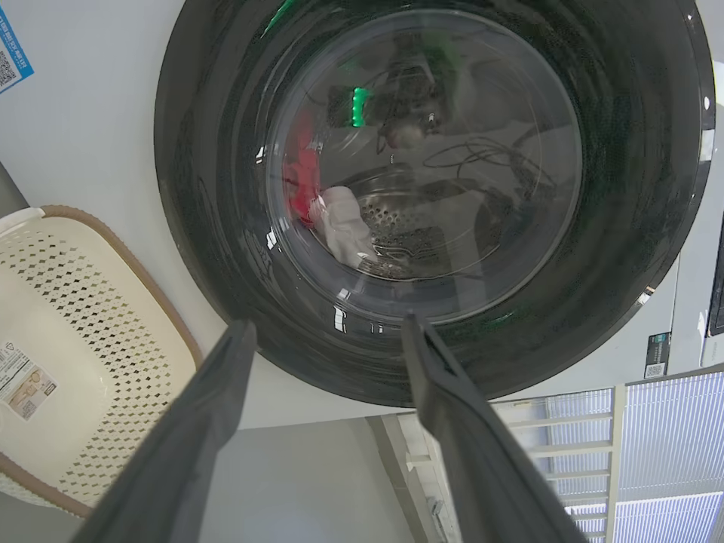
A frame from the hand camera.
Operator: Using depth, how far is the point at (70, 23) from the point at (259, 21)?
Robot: Roughly 18.0 cm
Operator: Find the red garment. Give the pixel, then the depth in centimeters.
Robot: (298, 198), 40.8 cm
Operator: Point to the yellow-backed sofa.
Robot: This photo doesn't show any yellow-backed sofa.
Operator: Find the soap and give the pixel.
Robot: I'd need a view that shows the soap, and this one doesn't.
